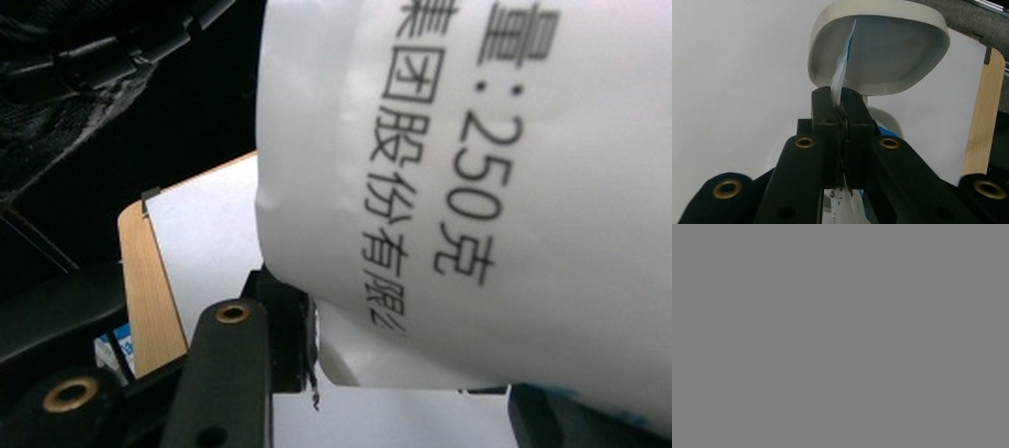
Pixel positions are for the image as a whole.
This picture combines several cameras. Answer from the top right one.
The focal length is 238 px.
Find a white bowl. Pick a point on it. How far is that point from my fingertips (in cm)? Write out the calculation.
Where the fingertips would meet: at (838, 126), depth ≈ 11.2 cm
White bowl: at (881, 42), depth ≈ 13.2 cm
Forward = object depth - fingertip depth = 13.2 - 11.2 = 2.0 cm
Right of the fingertips ≈ 2.6 cm
Down from the fingertips ≈ -4.6 cm
Straight-line distance = √(forward² + right² + down²) = √(2.0² + 2.6² + (-4.6)²) = 5.6 cm
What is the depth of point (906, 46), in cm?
13.4
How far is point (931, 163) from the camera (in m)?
0.277
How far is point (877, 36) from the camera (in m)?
0.128
